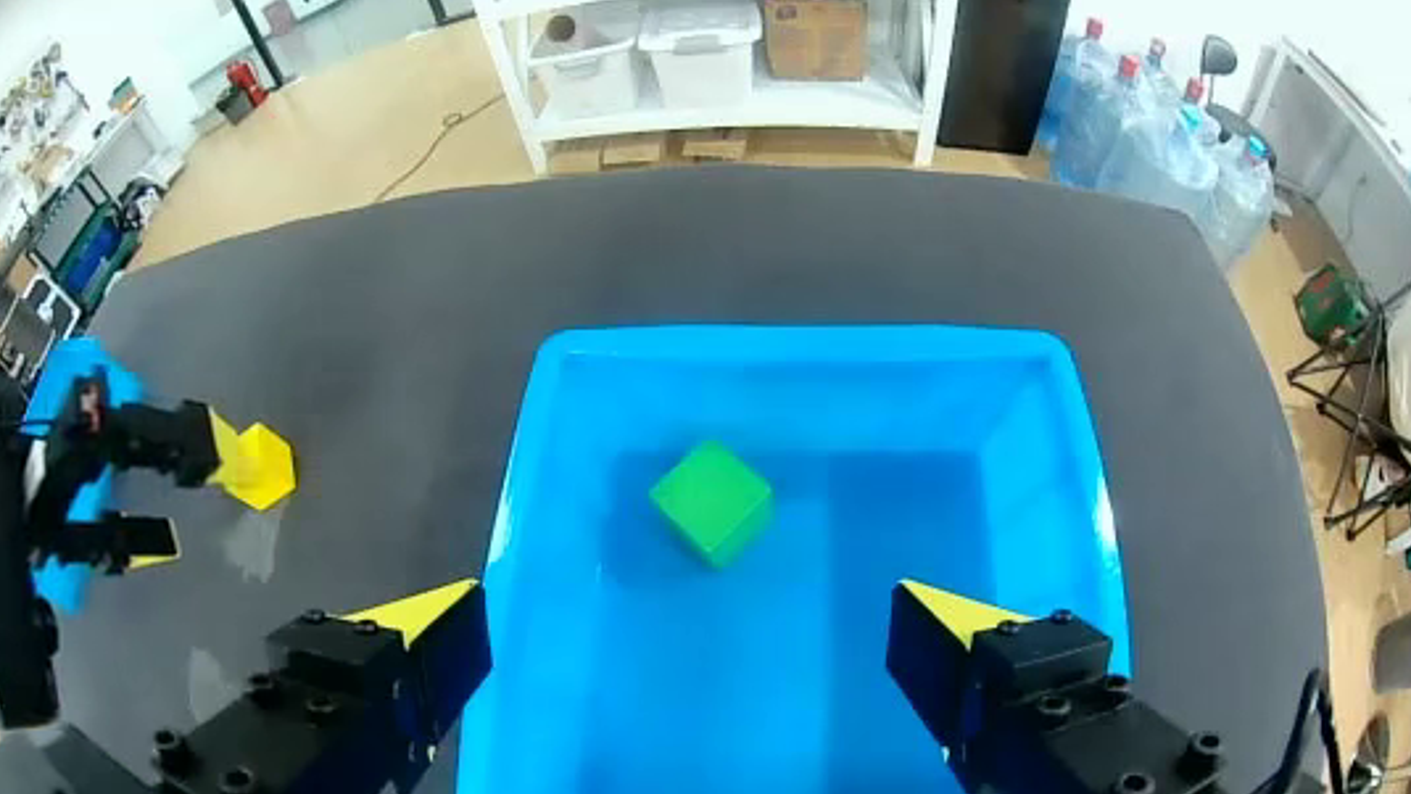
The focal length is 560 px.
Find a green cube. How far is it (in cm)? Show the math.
Location: (710, 494)
Endpoints: (682, 534), (750, 467)
Apparent span = sqrt((750 - 682)^2 + (534 - 467)^2) = 95 px
Actual span ≈ 3.2 cm
Distance from the camera = focal length * actual span / apparent span = 560 * 3.2 / 95 = 18.9 cm
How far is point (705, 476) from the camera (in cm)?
18.8
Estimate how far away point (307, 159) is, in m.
1.837
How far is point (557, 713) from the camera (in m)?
0.153
